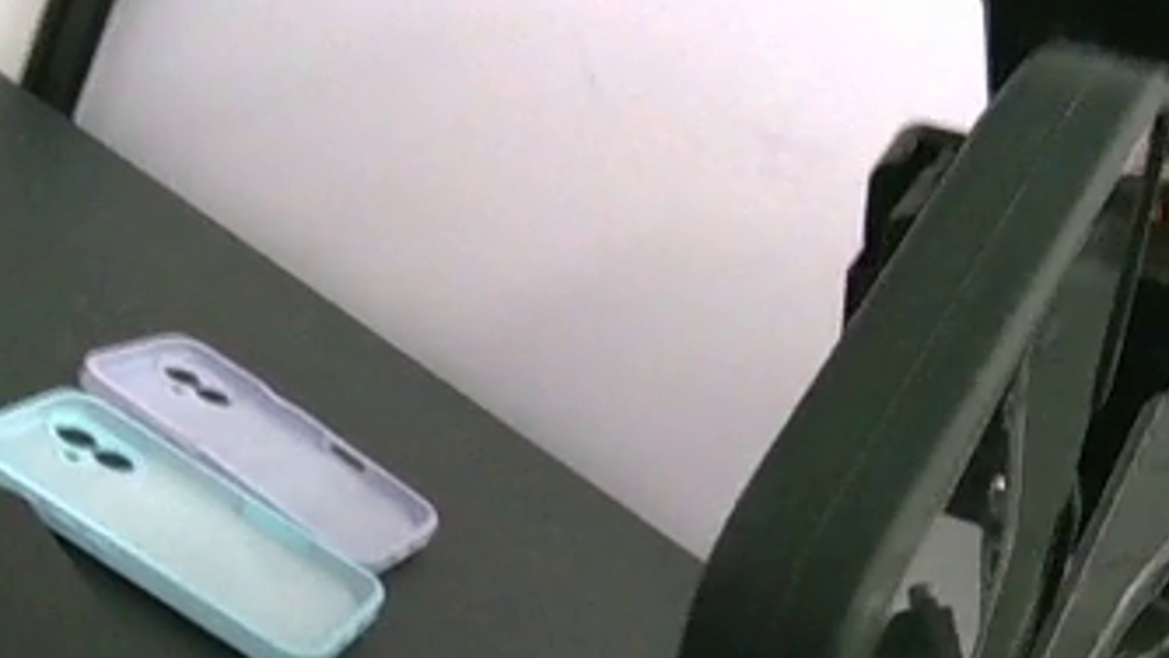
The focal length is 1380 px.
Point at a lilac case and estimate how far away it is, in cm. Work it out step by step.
Position in the image: (169, 383)
Edges: (115, 347), (420, 545)
Apparent size = sqrt((420 - 115)^2 + (545 - 347)^2) = 364 px
True size: about 16.2 cm
Depth = focal length * true size / apparent size = 1380 * 16.2 / 364 = 61.4 cm
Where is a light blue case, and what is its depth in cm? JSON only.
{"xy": [113, 488], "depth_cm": 51.1}
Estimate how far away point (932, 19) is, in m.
0.692
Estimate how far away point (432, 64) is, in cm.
79.8
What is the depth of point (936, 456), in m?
0.101
